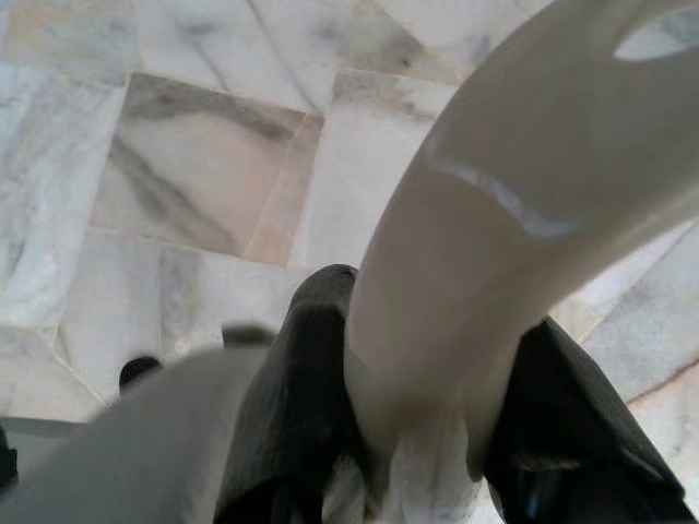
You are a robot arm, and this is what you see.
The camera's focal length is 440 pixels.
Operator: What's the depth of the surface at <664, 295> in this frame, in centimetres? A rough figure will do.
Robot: 65cm
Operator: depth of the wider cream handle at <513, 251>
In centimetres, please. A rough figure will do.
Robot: 7cm
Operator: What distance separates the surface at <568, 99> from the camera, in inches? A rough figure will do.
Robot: 3in
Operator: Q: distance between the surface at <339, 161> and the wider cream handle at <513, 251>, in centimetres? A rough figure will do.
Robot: 62cm
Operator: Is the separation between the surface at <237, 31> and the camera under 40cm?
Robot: No
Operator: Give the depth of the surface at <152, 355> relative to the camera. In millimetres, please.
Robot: 653mm
